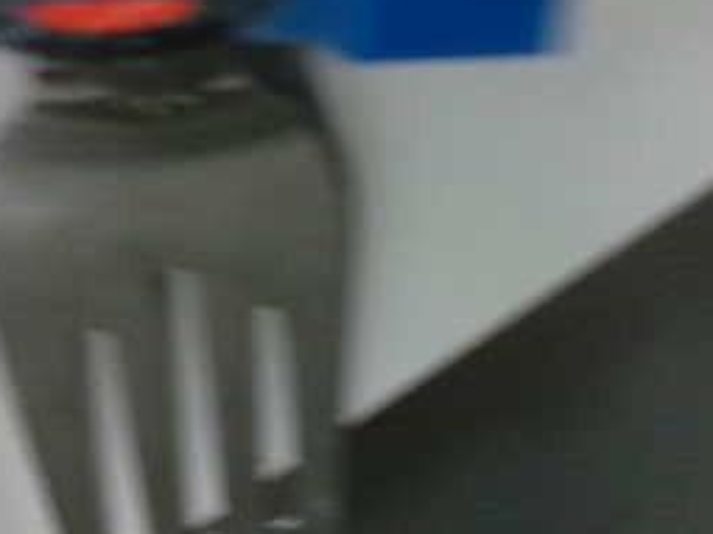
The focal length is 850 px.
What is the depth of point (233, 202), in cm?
10.0
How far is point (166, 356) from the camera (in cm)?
11.2
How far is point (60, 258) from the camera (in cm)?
9.9
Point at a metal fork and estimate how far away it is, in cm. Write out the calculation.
Position in the image: (146, 169)
Opposite edges: (3, 346), (339, 305)
Span in the image = √((339 − 3)² + (346 − 305)²) = 338 px
Physical span ≈ 4.1 cm
Distance = focal length × physical span ÷ span in the image = 850 × 4.1 ÷ 338 = 10.3 cm
